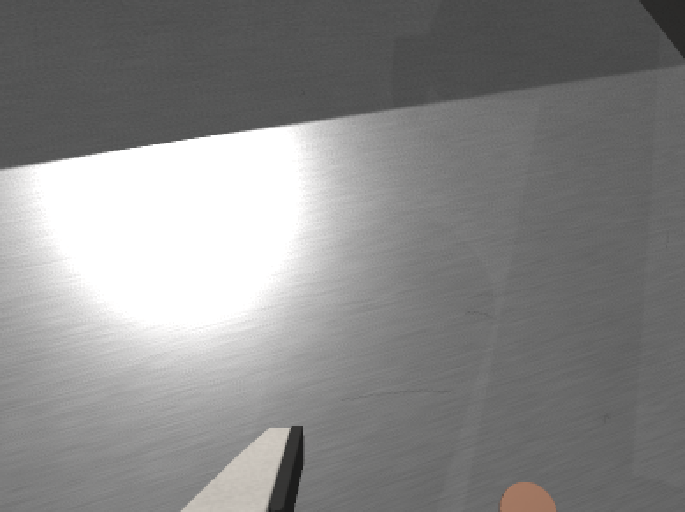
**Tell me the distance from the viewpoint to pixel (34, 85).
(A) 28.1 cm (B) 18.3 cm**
A

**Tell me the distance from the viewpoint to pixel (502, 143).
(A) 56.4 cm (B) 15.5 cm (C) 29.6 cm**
C

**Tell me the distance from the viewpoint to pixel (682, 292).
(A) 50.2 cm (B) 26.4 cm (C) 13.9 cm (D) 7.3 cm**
B

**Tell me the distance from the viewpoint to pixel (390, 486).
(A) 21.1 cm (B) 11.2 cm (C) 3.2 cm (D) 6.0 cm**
A

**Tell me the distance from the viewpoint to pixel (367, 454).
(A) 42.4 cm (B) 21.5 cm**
B

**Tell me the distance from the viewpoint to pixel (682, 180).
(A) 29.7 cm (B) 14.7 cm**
A

